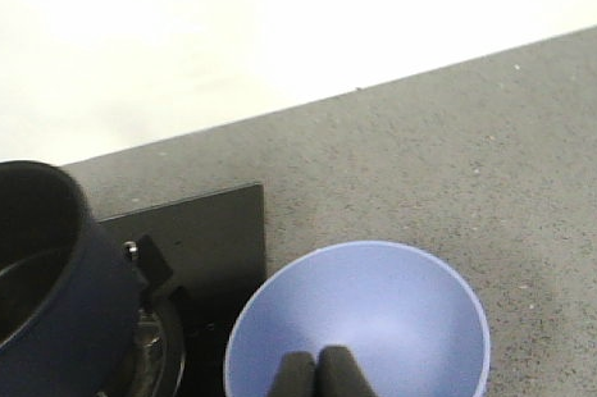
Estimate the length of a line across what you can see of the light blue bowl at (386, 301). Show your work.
True span ≈ 14.9 cm
Edge pixels: (236, 321), (489, 365)
Span in pixels = sqrt((489 - 236)^2 + (365 - 321)^2) = 257 px
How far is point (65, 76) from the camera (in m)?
0.588
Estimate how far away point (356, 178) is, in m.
0.545
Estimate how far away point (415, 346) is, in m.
0.412
